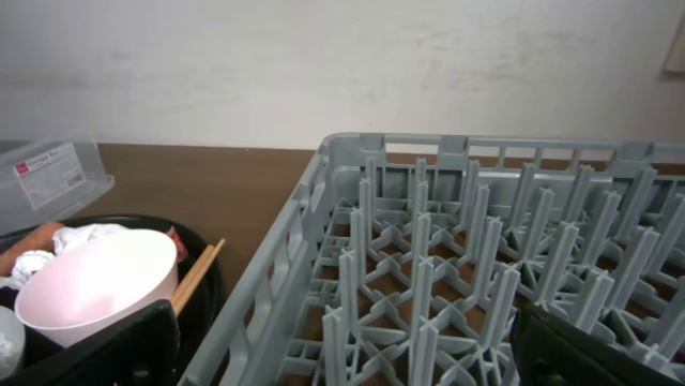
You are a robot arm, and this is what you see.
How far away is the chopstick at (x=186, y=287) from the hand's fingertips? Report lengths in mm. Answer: About 261 mm
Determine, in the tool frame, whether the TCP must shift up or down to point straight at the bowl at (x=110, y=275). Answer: Down
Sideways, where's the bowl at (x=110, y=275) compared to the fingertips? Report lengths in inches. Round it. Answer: 9 in left
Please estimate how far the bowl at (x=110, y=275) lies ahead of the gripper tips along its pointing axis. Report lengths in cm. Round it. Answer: About 20 cm
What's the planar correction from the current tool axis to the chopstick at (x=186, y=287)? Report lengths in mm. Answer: 138 mm left and 136 mm down
